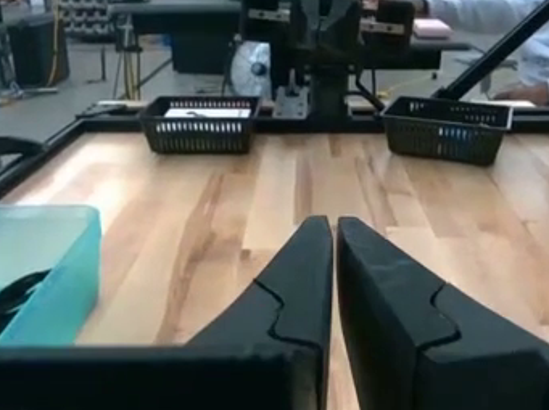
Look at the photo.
Query: How long is the small black perforated basket @ (437,129), measured along its longest visible side?
[A] 2.2 centimeters
[B] 23.0 centimeters
[C] 4.9 centimeters
[D] 10.6 centimeters
Result: D
